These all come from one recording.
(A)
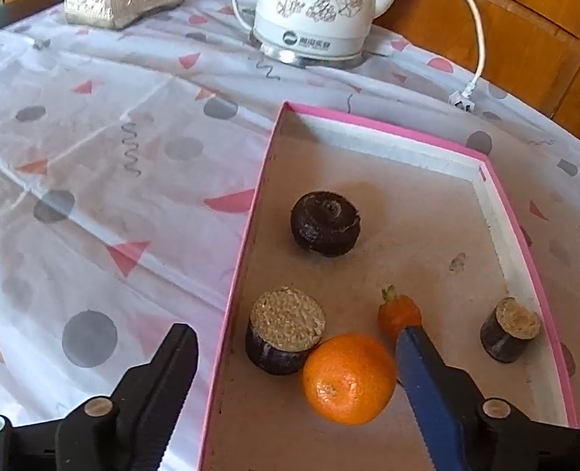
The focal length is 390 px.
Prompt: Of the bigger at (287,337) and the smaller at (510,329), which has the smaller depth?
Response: bigger

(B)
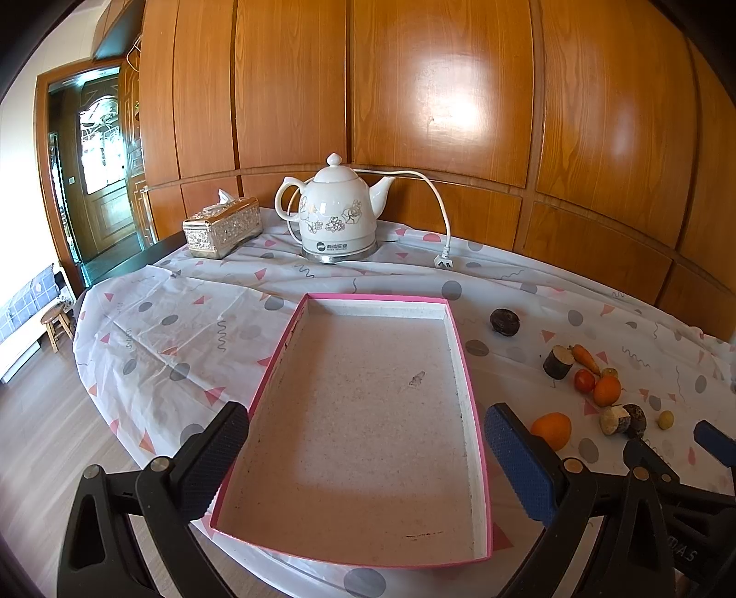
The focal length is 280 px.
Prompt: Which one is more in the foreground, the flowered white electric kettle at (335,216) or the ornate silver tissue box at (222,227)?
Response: flowered white electric kettle

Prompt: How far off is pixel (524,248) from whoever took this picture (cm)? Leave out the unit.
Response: 50.1

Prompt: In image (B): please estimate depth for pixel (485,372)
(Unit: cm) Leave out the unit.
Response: 29.5

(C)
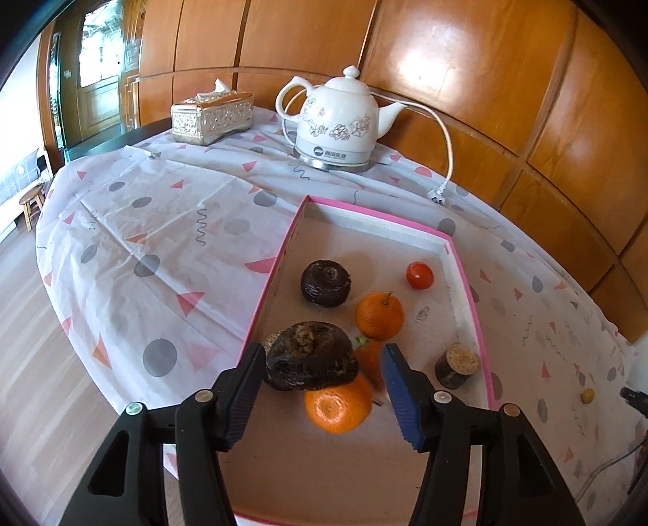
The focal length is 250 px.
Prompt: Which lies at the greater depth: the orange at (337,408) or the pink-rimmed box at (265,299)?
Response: pink-rimmed box

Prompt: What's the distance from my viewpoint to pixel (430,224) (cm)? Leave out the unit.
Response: 33.8

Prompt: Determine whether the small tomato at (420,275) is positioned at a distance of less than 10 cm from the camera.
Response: No.

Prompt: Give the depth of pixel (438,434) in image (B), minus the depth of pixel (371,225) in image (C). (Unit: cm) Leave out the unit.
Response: -6.0

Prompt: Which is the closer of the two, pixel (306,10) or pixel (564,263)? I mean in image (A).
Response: pixel (564,263)

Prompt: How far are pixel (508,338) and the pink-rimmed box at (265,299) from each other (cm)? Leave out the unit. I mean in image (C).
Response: 28.6

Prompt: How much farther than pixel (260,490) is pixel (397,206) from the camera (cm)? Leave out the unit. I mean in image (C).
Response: 22.7

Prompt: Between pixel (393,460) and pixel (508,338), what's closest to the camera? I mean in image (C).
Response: pixel (393,460)

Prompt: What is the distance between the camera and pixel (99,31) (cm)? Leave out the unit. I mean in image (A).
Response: 41.9

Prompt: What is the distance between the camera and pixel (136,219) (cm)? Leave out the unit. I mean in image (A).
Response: 22.9

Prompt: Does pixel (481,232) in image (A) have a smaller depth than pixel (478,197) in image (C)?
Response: Yes.

